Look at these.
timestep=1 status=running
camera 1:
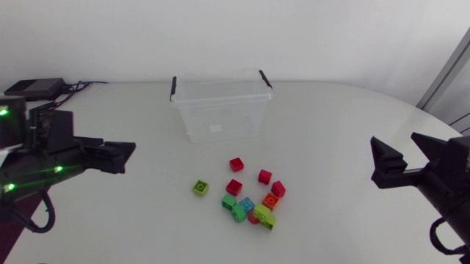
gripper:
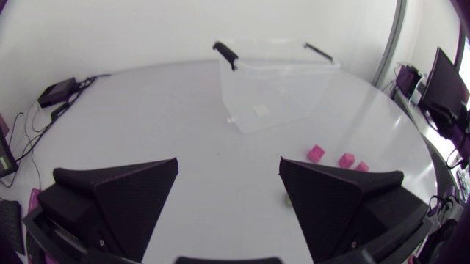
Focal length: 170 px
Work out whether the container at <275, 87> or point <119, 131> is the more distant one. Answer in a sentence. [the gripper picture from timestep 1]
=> Comparing point <119, 131> and the container at <275, 87>, the more distant object is point <119, 131>.
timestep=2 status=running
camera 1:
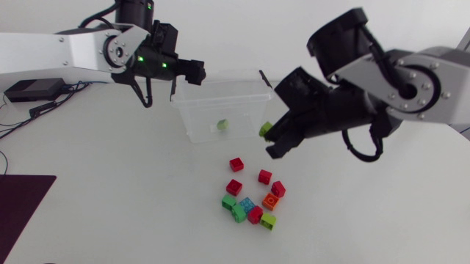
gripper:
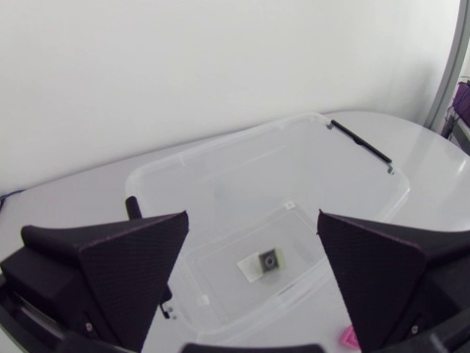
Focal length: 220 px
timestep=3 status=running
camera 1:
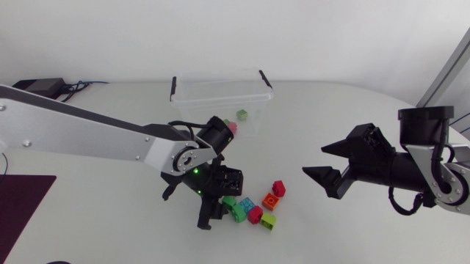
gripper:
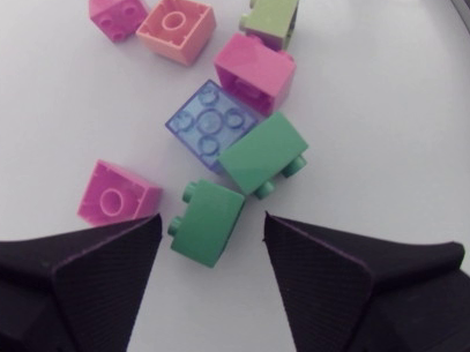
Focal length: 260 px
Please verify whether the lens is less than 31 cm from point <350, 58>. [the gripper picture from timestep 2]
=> no
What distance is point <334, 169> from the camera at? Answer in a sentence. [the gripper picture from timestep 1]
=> Along the camera's viewing axis, point <334, 169> is 6.1 cm out.
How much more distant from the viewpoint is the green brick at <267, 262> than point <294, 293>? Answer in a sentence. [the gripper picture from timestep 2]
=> The green brick at <267, 262> sits deeper in the scene than point <294, 293>, by 17.1 cm.
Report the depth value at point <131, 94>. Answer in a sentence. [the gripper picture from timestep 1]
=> The camera sees point <131, 94> at a depth of 49.6 cm.
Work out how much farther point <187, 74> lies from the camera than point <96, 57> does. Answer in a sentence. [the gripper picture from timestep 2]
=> The depth of point <187, 74> minus the depth of point <96, 57> comes out to 10.8 cm.
